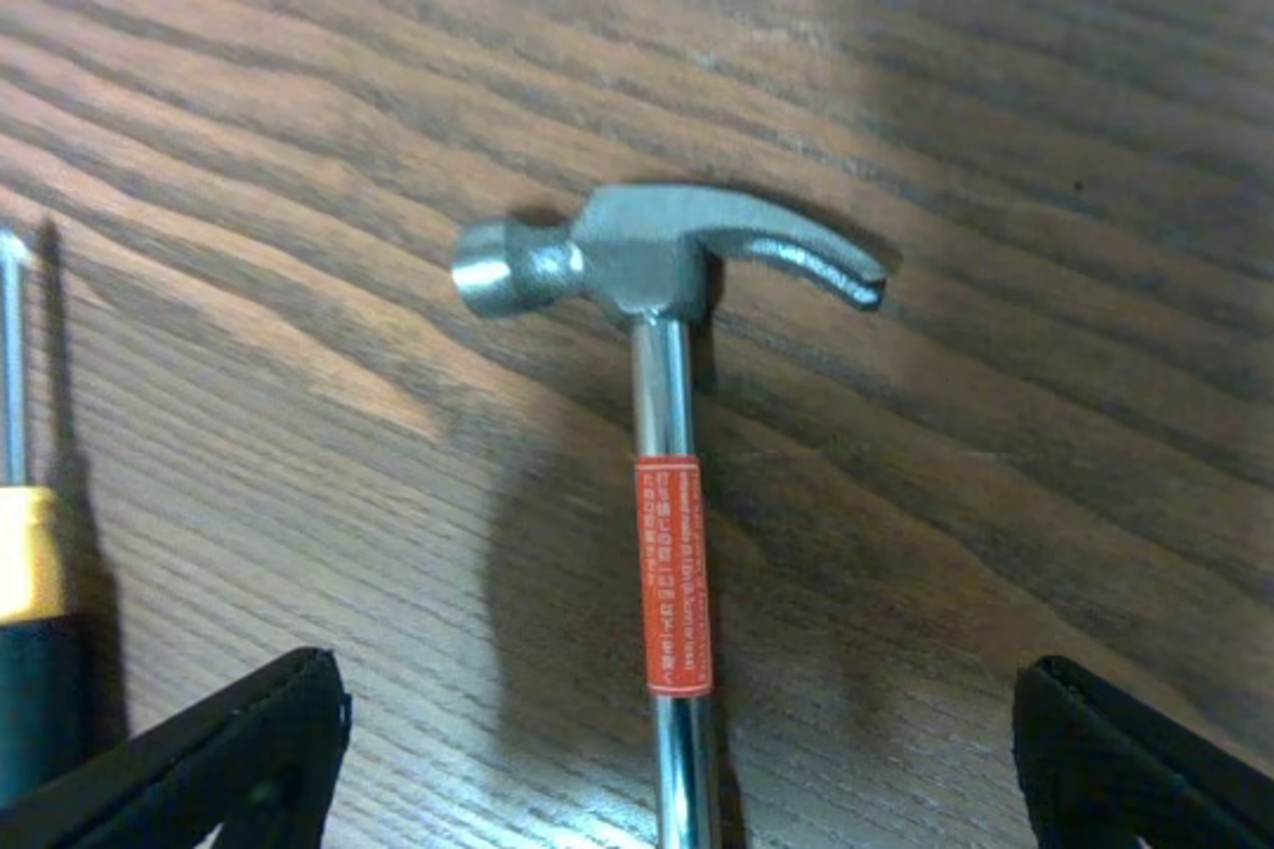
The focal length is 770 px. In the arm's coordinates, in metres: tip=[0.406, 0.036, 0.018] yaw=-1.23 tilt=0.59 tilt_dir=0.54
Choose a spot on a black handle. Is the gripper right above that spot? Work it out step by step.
Black handle: at (20, 663)
Going straight down, the gripper lands at: (692, 672)
Gap right in the picture ≈ -0.114 m
Gap up in the picture ≈ -0.003 m
Picture right, in the arm's axes = (cos(yaw), sin(yaw)) = (cos(-1.23), sin(-1.23)) = (0.334, -0.942)
Picture up, in the arm's axes = (-sin(yaw), cos(yaw)) = (0.942, 0.334)
Move = gap right × picture right + gap up × picture up = -0.114 × (0.334, -0.942) + (-0.003) × (0.942, 0.334) = (-0.041, 0.106) m
Goal = tip + move = (0.406, 0.036) + (-0.041, 0.106) = (0.365, 0.142) m
Length of the move = √((-0.041)² + 0.106²) = 0.114 m
Lined up (within 0.02 m)? 0.114 ≥ 0.02, so no
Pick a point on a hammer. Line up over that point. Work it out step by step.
Hammer: at (621, 258)
Going straight down, the gripper lands at: (692, 672)
Gap right in the picture ≈ -0.011 m
Gap up in the picture ≈ 0.061 m
Picture right, in the arm's axes = (cos(yaw), sin(yaw)) = (cos(-1.23), sin(-1.23)) = (0.334, -0.942)
Picture up, in the arm's axes = (-sin(yaw), cos(yaw)) = (0.942, 0.334)
Move = gap right × picture right + gap up × picture up = -0.011 × (0.334, -0.942) + 0.061 × (0.942, 0.334) = (0.054, 0.031) m
Goal = tip + move = (0.406, 0.036) + (0.054, 0.031) = (0.460, 0.067) m
Length of the move = √(0.054² + 0.031²) = 0.062 m
Lined up before moving (within 0.02 m)? 0.062 ≥ 0.02, so no
